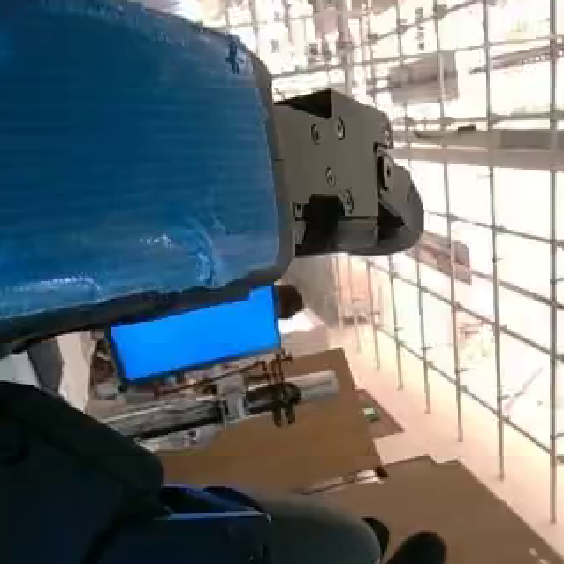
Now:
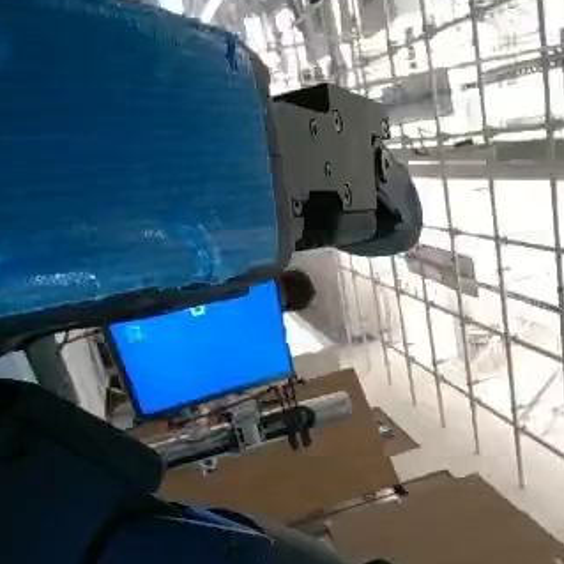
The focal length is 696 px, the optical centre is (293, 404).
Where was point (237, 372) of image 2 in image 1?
[225, 344]
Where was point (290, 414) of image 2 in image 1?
[276, 390]
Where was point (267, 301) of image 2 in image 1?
hidden
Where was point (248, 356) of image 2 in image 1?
[237, 329]
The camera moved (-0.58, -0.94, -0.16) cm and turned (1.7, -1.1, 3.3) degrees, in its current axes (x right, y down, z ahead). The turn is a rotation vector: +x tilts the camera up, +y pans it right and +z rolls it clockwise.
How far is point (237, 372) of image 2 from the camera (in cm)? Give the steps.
Same point in image 1: (225, 344)
Lens distortion: small
With the camera's turn undone = (225, 344) rotated by (-1.7, 1.1, -3.3) degrees = (236, 368)
Disparity in y = 368 - 372 = -4 px, too small to triangulate
Depth by eye ≈ 136.1 cm
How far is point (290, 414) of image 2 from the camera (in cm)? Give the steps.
Same point in image 1: (276, 390)
Lens distortion: small
With the camera's turn undone = (276, 390) rotated by (-1.7, 1.1, -3.3) degrees = (289, 411)
Disparity in y = 411 - 414 = -3 px, too small to triangulate
Depth by eye ≈ 268.8 cm
